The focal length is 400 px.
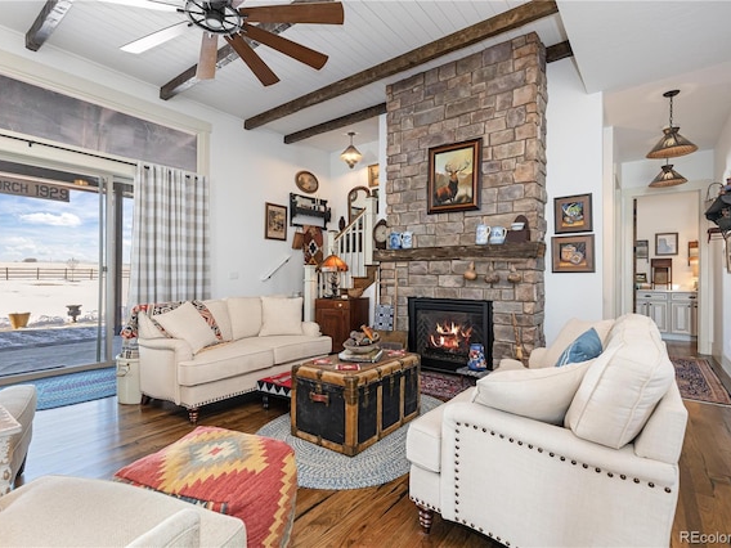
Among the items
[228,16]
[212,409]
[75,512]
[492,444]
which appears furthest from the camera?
[212,409]

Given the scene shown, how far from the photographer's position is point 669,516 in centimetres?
122

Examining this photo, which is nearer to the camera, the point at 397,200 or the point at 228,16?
the point at 228,16

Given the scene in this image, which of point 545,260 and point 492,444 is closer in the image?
point 492,444

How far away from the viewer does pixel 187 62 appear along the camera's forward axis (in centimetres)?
433

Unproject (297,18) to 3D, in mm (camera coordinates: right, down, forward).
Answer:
(-445, -1669, 2573)

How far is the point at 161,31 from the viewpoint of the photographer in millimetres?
2758

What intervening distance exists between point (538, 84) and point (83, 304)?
221 inches

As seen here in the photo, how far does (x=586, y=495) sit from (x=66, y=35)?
542cm

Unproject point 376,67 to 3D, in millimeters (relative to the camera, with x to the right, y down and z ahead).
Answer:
(116, -2345, 4503)

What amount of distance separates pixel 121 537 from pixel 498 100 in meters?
4.54

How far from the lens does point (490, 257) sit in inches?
164

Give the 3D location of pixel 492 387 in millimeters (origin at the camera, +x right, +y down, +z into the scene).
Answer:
(486, 439, 1548)

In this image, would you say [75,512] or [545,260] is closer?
[75,512]

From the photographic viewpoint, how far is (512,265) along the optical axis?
13.5ft

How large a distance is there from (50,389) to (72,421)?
1167 mm

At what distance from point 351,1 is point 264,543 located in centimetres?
386

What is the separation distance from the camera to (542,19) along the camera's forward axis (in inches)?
146

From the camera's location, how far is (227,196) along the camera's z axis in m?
5.74

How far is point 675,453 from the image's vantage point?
4.07 feet

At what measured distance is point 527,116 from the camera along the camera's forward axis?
4041mm

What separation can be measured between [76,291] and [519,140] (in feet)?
17.2

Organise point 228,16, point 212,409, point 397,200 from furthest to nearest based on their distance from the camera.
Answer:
point 397,200, point 212,409, point 228,16
